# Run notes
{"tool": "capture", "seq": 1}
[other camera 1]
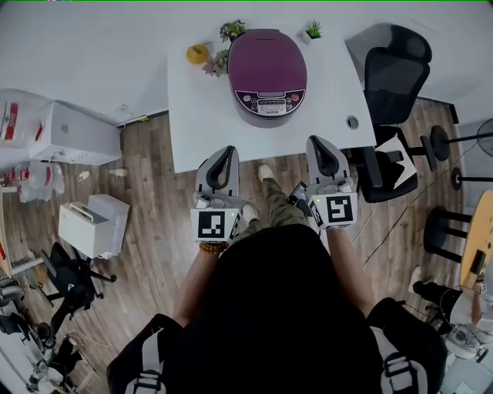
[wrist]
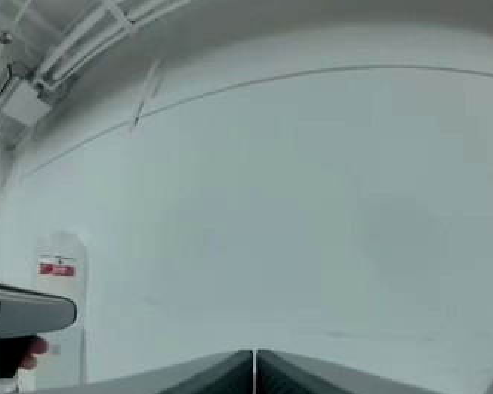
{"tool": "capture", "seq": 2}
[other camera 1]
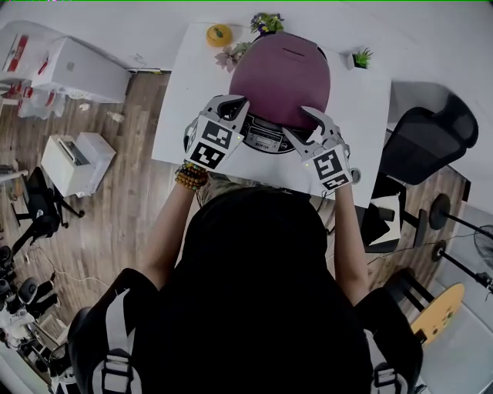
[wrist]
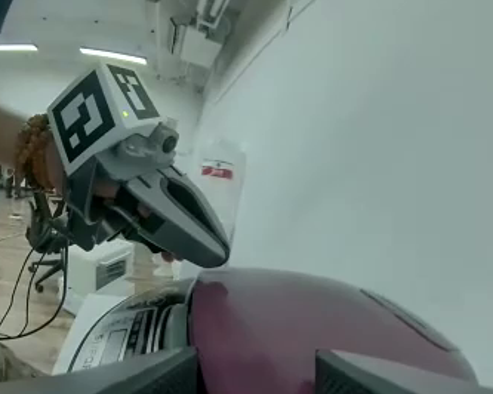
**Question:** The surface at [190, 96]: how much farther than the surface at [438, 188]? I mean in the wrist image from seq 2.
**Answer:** 475.8 centimetres.

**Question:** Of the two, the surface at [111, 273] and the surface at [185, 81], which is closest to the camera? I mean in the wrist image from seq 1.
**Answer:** The surface at [111, 273].

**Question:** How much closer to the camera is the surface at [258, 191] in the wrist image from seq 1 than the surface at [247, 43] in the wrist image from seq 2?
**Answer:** 129.7 centimetres.

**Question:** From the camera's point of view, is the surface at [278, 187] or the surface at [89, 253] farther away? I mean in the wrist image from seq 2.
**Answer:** The surface at [89, 253].

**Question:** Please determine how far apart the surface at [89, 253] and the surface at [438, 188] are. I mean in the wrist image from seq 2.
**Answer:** 157.9 centimetres.

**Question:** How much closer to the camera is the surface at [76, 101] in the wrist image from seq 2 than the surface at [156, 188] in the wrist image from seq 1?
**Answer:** 92.6 centimetres.

